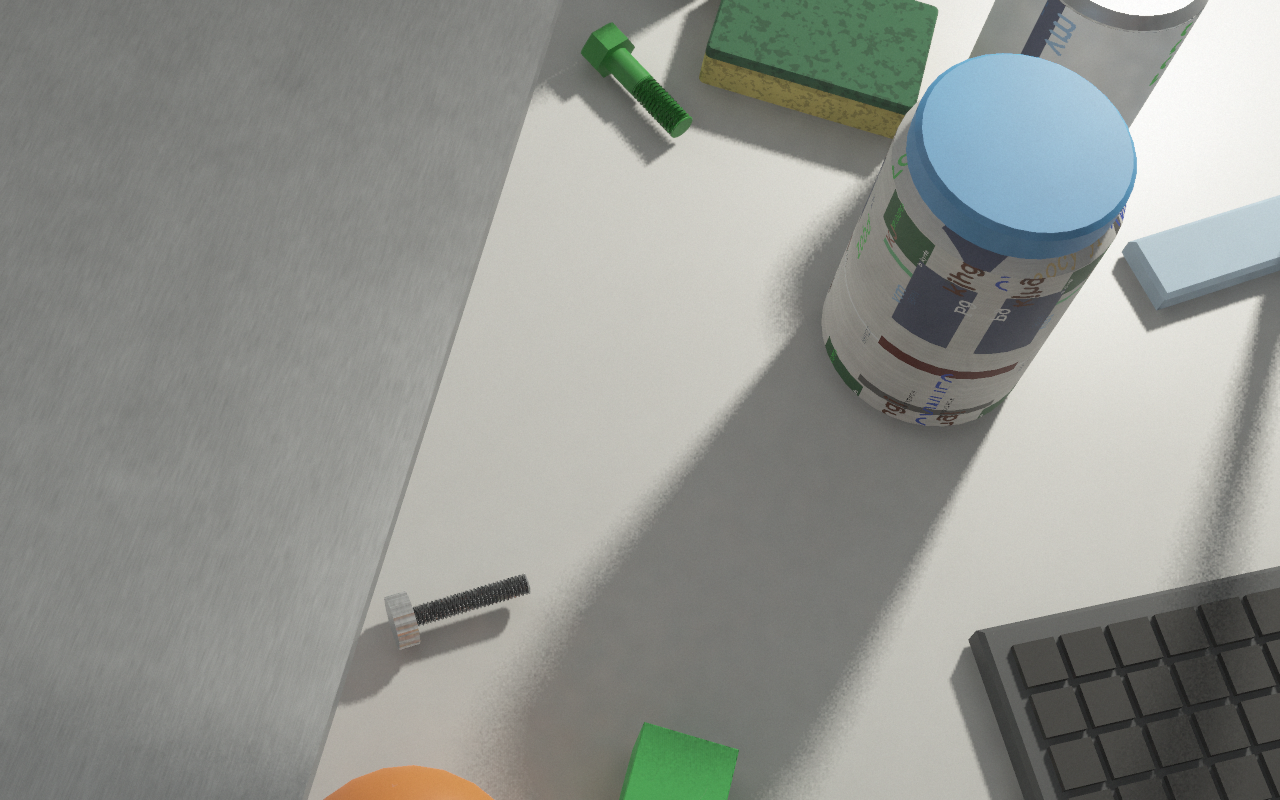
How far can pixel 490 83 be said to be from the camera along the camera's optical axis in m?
1.51

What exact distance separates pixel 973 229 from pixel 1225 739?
0.687 ft

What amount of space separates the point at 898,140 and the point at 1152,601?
0.652 ft

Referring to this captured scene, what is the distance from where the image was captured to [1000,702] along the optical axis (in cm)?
62.0

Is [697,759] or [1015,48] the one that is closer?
[697,759]

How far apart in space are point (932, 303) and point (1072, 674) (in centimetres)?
14.5

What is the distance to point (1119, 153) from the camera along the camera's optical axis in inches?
22.88

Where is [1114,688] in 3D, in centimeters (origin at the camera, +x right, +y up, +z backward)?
(17.0, -10.4, -62.2)

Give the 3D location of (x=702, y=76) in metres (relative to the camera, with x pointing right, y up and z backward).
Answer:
(0.027, 0.138, -0.740)

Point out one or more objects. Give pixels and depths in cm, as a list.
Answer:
- bolt [634, 77]: 72.4 cm

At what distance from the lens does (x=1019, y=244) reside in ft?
1.85

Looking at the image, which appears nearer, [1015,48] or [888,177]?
[888,177]

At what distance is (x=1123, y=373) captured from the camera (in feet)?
2.31

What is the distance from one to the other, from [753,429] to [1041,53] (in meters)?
0.18

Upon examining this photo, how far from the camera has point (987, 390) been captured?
2.146 feet

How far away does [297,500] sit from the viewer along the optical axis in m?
1.31

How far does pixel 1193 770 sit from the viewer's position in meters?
0.61

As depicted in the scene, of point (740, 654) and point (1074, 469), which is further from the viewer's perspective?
point (1074, 469)
